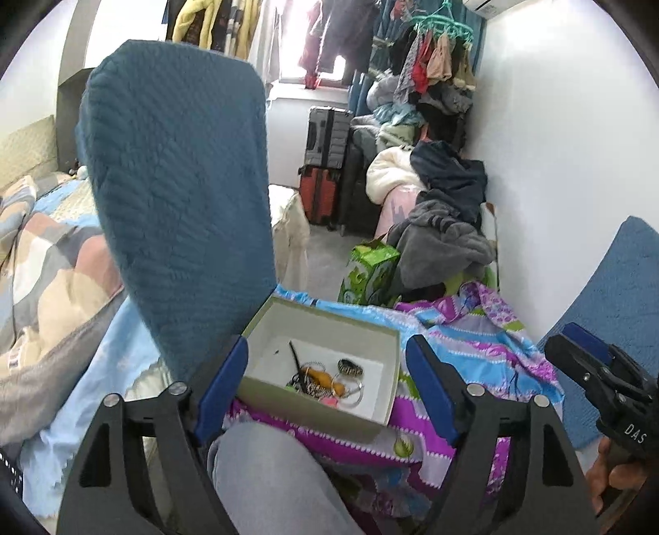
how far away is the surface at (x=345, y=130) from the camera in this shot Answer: 138.3 cm or so.
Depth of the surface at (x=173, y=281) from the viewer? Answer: I'd say 23.4 cm.
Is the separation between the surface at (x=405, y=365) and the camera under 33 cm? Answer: no
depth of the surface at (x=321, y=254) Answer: 153.2 cm.
